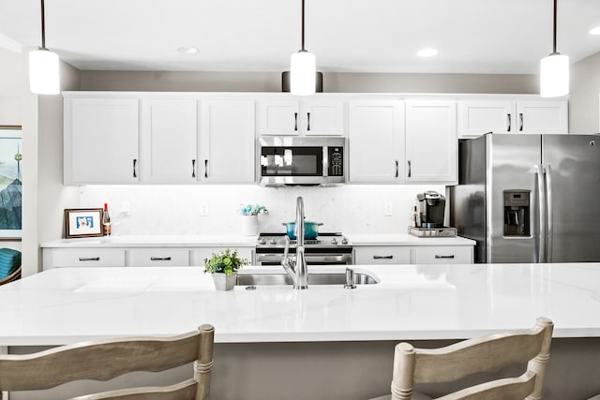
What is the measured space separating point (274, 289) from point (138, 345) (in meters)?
0.90

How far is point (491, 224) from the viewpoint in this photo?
11.0 feet

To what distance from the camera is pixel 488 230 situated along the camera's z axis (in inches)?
132

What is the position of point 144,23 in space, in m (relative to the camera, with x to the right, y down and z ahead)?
(-1.07, -1.21, 2.97)

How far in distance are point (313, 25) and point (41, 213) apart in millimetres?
2550

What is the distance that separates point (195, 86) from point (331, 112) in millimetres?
1319

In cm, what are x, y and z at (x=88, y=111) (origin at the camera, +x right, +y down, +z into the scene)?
(-182, -77, 372)

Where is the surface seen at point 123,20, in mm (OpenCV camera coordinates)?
(-1187, -1210, 2900)

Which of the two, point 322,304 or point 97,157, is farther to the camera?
point 97,157

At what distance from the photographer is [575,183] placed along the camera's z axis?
10.9 ft

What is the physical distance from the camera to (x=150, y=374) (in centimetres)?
145

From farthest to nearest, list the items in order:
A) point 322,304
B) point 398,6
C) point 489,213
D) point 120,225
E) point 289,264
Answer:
point 120,225 → point 489,213 → point 398,6 → point 289,264 → point 322,304

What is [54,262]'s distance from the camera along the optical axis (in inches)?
135

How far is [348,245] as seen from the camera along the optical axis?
11.4 ft

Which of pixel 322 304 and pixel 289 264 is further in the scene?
pixel 289 264

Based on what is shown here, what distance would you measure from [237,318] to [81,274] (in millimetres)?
1098

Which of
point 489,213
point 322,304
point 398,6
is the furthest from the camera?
point 489,213

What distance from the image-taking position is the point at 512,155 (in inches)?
132

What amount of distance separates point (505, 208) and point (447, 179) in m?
0.61

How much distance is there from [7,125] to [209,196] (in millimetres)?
1915

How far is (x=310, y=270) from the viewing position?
227 centimetres

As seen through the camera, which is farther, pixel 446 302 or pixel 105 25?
pixel 105 25

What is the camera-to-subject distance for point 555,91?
1816mm
